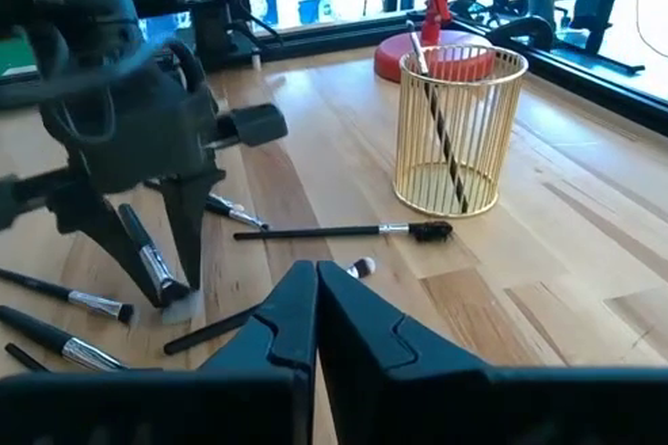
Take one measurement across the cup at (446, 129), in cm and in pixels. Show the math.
Real span ≈ 7.3 cm
Opposite edges: (399, 127), (510, 133)
Apparent span = √((510 - 399)² + (133 - 127)²) = 111 px
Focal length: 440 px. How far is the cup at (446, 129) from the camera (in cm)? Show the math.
Depth = focal length × real span / apparent span = 440 × 7.3 / 111 = 28.9 cm
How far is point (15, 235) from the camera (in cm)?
34.4
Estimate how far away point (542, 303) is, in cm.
24.5
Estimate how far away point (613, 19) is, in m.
3.03
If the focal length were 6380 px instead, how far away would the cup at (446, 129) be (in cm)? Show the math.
Depth = focal length × real span / apparent span = 6380 × 7.3 / 111 = 419.6 cm
